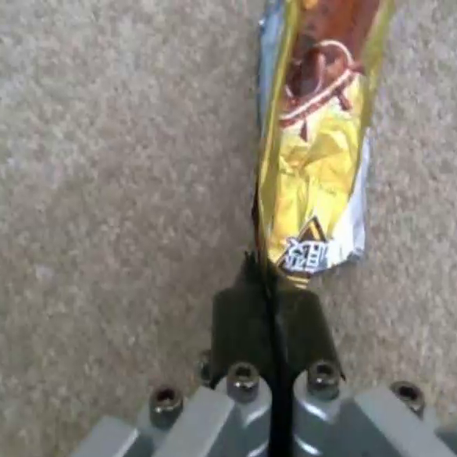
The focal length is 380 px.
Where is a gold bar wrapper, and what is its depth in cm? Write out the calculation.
Location: (321, 45)
Endpoints: (262, 132), (368, 145)
Size in pixels = sqrt((368 - 262)^2 + (145 - 132)^2) = 107 px
True size ≈ 3.8 cm
Distance from the camera = focal length * true size / size in pixels = 380 * 3.8 / 107 = 13.5 cm
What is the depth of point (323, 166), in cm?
12.9
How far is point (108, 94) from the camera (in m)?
0.148
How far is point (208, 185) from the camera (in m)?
0.144
